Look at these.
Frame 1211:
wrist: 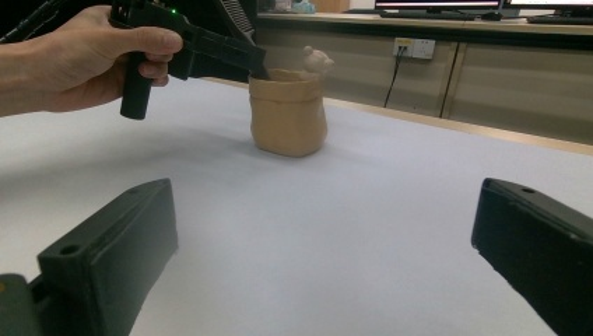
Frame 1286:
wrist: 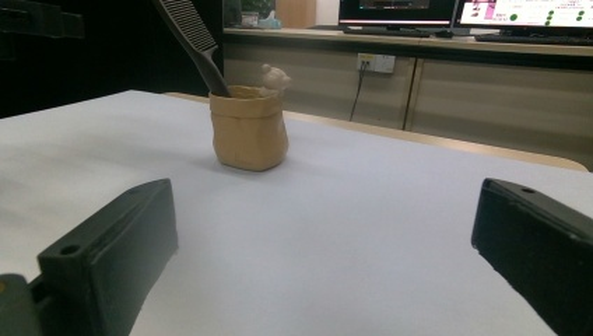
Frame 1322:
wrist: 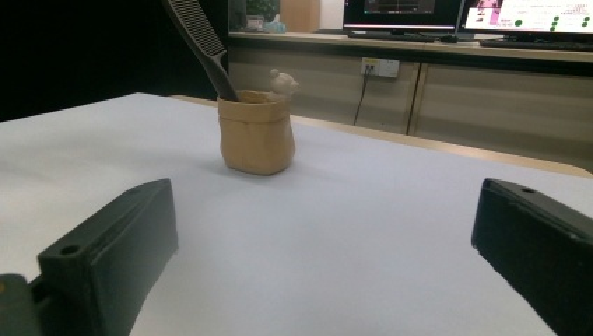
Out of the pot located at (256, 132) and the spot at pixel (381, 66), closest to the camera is the pot located at (256, 132).
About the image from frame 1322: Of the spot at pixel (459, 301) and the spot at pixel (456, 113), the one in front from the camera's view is the spot at pixel (459, 301).
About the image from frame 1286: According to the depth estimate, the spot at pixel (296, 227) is 244 millimeters from the camera.
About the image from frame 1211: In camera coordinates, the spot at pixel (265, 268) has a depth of 191 millimeters.
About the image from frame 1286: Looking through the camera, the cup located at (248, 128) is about 307 millimeters away.
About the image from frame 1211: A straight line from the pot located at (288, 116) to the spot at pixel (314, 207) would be 101 millimeters long.
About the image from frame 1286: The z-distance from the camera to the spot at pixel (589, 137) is 1185 millimeters.
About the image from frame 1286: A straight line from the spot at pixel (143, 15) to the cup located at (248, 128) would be 1093 millimeters long.
